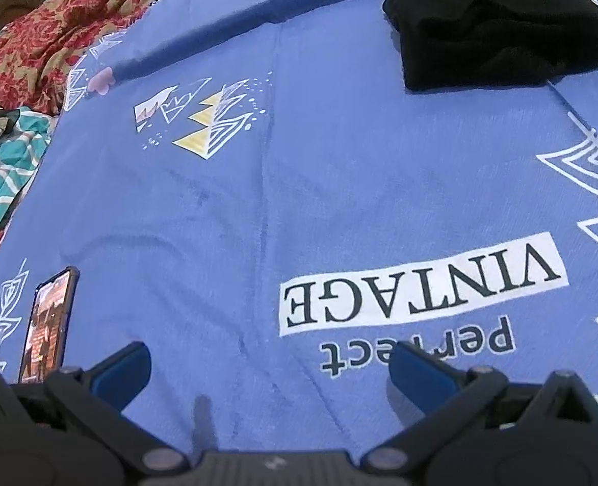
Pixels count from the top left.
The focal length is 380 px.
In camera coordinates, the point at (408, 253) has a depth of 20.8 centimetres.
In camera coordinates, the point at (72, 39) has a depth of 63.7 centimetres.
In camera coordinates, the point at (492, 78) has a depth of 25.3 centimetres.
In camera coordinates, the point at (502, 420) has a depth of 8.3 centimetres.
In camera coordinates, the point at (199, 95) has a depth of 42.0 centimetres.
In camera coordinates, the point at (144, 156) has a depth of 38.0 centimetres.
